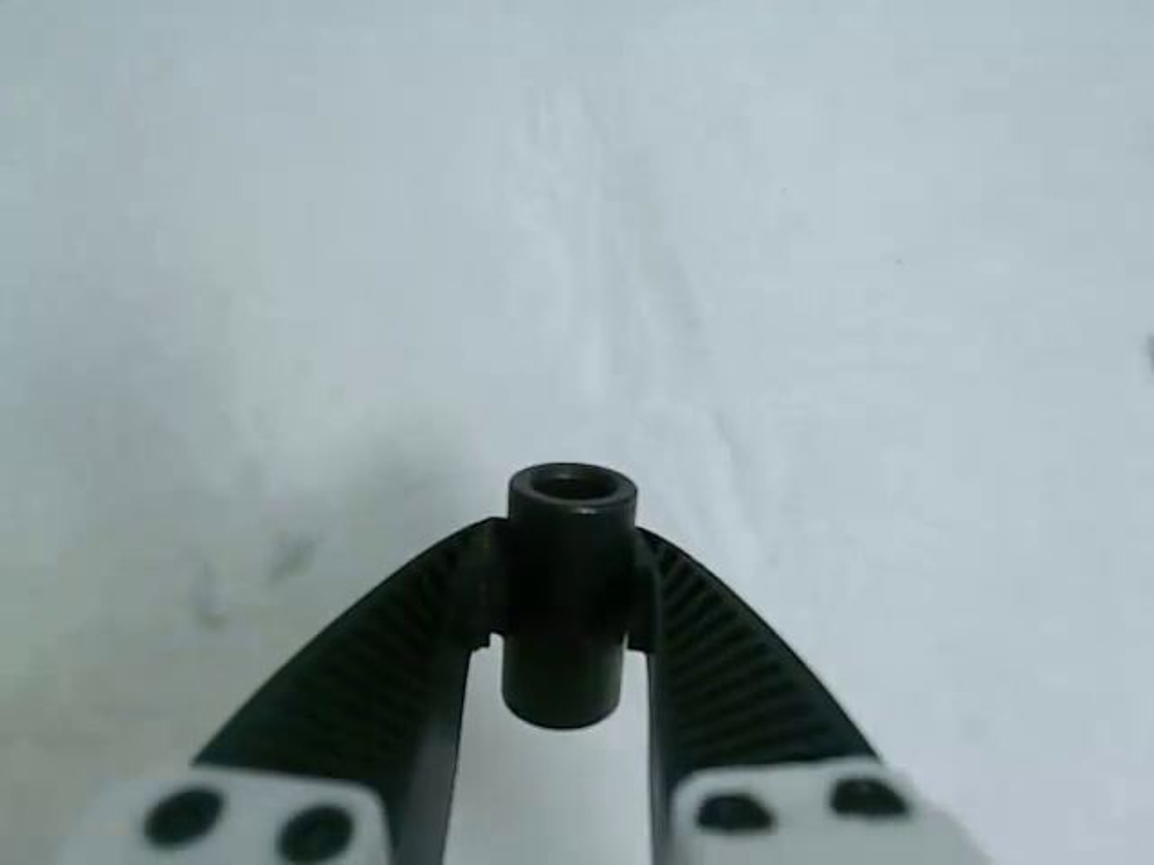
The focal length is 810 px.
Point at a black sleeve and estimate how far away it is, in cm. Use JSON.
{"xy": [572, 584], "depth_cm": 12.4}
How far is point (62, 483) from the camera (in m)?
0.19
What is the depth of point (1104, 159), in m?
0.19
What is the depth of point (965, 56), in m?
0.19
